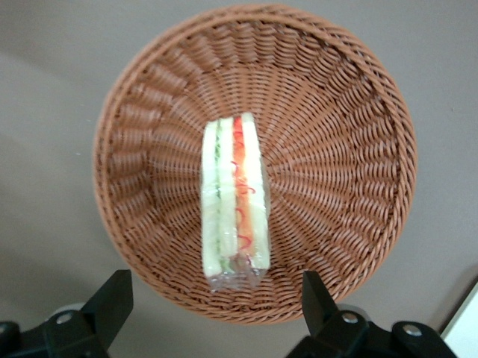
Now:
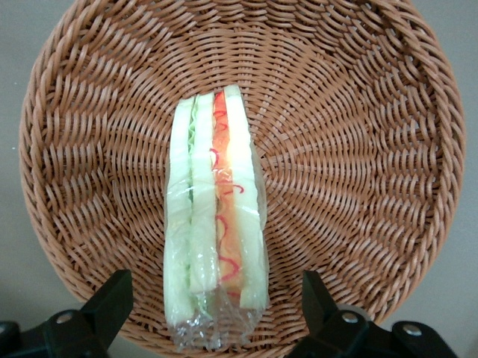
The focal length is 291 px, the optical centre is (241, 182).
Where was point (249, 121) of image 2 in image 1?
[259, 139]
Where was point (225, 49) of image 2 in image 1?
[242, 84]
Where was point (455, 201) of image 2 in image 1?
[409, 202]
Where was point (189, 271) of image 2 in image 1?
[219, 243]
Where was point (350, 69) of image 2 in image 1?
[337, 100]
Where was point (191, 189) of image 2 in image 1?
[219, 190]
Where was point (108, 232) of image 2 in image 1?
[150, 219]
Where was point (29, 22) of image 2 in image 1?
[95, 60]
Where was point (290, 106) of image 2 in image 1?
[290, 128]
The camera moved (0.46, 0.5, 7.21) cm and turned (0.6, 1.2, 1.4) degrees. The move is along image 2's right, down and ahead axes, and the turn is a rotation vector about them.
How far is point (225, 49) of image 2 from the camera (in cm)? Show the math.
In image 1: (242, 84)
Lens distortion: small
Without the rotation = (242, 84) rotated by (-0.6, -1.2, -1.4) degrees = (234, 87)
Disparity in y = 87 − 49 = 38 px
Pixels from centre = 87 − 182 = -95 px
Depth = (focal length × move down − pixels from centre × move ahead) ÷ disparity = (291 × 0.5 − (-95) × 7.21) ÷ 38 = (145.5 − (-684.95)) ÷ 38 = 830.45 ÷ 38 = 21.9 cm
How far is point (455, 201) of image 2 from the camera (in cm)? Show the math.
In image 1: (409, 202)
Lens distortion: small
Without the rotation = (409, 202) rotated by (-0.6, -1.2, -1.4) degrees = (402, 201)
Disparity in x = 402 − 455 = -53 px
Pixels from centre = 402 − 241 = 161 px
Depth = (focal length × move right − pixels from centre × move ahead) ÷ disparity = (291 × 0.46 − 161 × 7.21) ÷ (-53) = (133.86 − 1160.81) ÷ (-53) = -1026.95 ÷ (-53) = 19.4 cm
